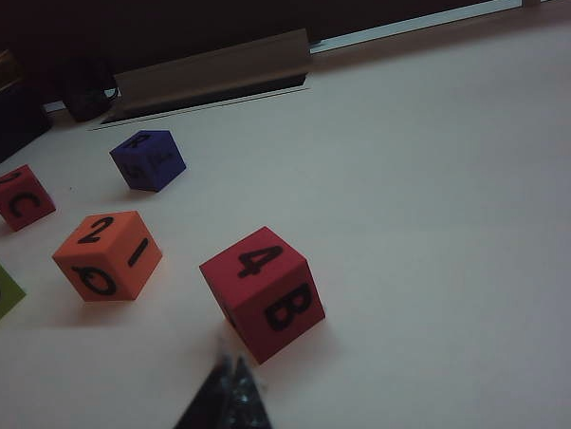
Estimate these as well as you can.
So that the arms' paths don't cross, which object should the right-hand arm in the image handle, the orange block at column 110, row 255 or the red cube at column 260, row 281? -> The red cube
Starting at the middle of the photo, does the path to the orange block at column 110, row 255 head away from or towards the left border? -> Towards
